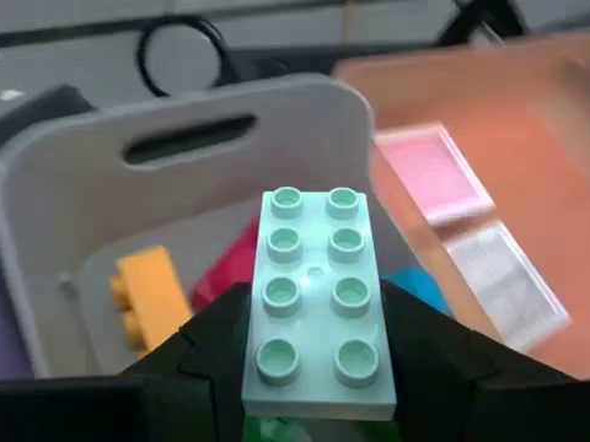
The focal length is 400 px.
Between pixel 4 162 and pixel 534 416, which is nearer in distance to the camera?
pixel 534 416

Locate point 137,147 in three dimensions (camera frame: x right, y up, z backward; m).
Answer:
(-0.059, 0.027, -0.146)

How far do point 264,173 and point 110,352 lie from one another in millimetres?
106

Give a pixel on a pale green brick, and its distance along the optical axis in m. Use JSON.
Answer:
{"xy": [322, 301], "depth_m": 0.097}

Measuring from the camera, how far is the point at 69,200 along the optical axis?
0.137 metres

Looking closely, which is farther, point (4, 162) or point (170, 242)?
point (170, 242)

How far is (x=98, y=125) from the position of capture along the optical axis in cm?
12.9

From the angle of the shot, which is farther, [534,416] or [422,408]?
[422,408]

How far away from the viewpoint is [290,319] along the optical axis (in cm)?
9.4

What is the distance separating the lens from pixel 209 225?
19.7 centimetres

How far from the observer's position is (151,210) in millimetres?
174

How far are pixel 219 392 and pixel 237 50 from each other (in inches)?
27.37

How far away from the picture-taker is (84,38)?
4.211 feet

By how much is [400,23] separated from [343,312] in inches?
86.03

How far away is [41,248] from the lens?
0.415 ft

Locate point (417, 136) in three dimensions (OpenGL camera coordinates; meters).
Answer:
(0.078, 0.054, -0.259)

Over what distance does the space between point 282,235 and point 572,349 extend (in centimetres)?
22.3

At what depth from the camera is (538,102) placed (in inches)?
13.38
